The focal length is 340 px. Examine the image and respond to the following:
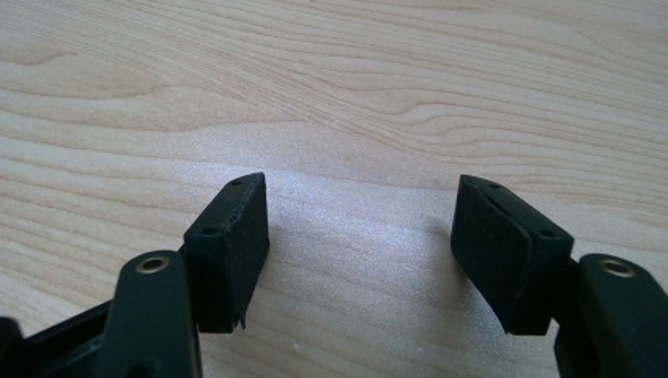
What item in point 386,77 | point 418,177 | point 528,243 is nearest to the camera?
point 528,243

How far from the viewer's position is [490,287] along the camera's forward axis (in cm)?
7.6

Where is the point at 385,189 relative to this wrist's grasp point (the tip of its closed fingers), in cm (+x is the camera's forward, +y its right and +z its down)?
(0.3, 0.9, -0.6)

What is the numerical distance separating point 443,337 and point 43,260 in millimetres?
120

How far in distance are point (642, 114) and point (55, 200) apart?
0.216 meters

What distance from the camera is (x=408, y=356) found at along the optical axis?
91mm

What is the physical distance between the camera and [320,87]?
139 mm

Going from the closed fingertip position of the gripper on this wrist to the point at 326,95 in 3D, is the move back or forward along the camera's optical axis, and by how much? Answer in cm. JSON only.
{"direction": "forward", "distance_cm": 2.4}

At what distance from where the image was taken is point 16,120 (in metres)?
0.129

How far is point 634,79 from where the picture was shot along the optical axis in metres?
0.142

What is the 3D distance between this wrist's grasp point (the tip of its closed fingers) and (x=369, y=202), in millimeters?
4

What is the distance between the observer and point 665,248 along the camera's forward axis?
0.106 m

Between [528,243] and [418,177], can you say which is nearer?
[528,243]

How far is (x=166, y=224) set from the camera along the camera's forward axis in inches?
4.30

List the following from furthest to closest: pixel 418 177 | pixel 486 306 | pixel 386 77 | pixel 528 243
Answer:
1. pixel 386 77
2. pixel 418 177
3. pixel 486 306
4. pixel 528 243

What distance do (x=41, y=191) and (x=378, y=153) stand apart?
11.6 cm

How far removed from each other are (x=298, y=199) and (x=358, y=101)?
4.8 cm

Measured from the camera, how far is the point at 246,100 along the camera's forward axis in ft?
0.444

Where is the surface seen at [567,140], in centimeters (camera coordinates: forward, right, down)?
(12.6, 8.7, -1.8)

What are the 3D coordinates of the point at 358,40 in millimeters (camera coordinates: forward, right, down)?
(153, 11, -67)

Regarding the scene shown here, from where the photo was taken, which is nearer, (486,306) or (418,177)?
(486,306)

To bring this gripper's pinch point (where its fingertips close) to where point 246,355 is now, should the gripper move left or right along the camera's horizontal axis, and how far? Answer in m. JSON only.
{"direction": "left", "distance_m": 0.032}

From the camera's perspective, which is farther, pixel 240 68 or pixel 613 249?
pixel 240 68

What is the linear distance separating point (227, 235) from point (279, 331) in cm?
4.2

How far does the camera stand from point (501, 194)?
3.15 inches

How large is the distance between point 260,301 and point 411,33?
5.15 inches

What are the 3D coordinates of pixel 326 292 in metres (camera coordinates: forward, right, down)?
(0.099, -0.002, 0.030)
